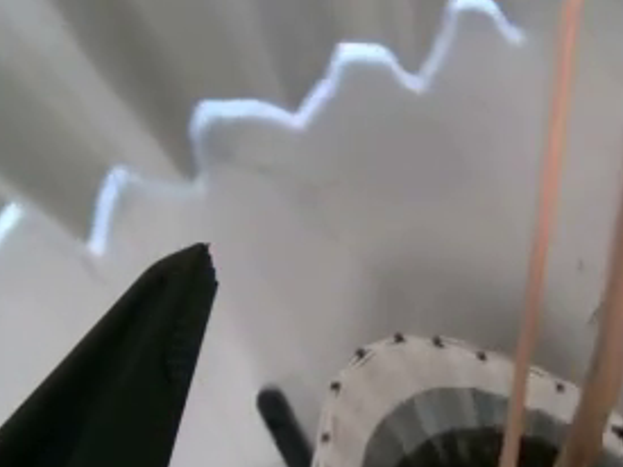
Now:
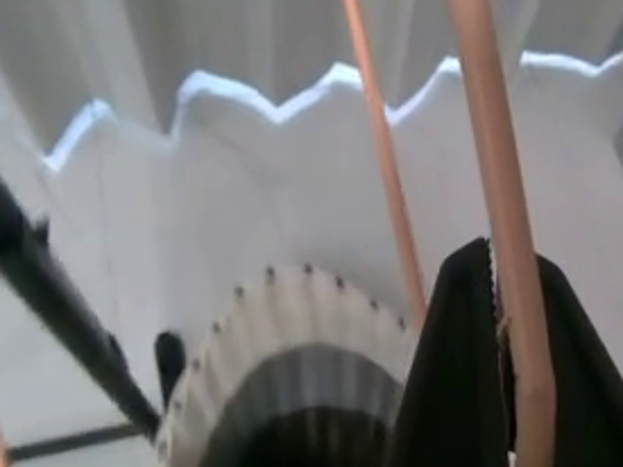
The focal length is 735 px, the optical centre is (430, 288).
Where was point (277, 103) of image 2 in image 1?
[292, 108]
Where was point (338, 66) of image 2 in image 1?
[343, 47]
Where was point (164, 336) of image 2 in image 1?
[264, 394]
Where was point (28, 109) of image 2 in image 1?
[48, 207]
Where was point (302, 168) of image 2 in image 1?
[340, 168]
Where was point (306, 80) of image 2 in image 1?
[315, 73]
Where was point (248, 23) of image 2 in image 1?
[236, 41]
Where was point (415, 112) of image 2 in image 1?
[441, 69]
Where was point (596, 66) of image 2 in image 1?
out of view
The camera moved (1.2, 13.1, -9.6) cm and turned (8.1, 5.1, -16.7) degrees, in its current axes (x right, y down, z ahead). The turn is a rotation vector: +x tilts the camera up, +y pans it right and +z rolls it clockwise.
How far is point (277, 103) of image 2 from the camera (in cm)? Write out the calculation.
In image 1: (292, 108)
Lens distortion: small
Corrected for the turn = (292, 108) rotated by (-8.1, -5.1, 16.7) degrees = (271, 171)
Parallax in y = 171 - 103 = 68 px
Pixels from centre = 171 - 288 = -117 px
Depth = (focal length · move down - pixels from centre · move ahead) / parallax = (735 · 13.1 - (-117) · (-9.6)) / 68 = (9628.5 - 1123.2) / 68 = 8505.3 / 68 = 125.1 cm
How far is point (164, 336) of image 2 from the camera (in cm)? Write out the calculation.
In image 1: (264, 394)
Lens distortion: small
Corrected for the turn = (264, 394) rotated by (-8.1, -5.1, 16.7) degrees = (148, 440)
Parallax in y = 440 - 336 = 104 px
Pixels from centre = 440 - 288 = 152 px
Depth = (focal length · move down - pixels from centre · move ahead) / parallax = (735 · 13.1 - 152 · (-9.6)) / 104 = (9628.5 - (-1459.2)) / 104 = 11087.7 / 104 = 106.6 cm
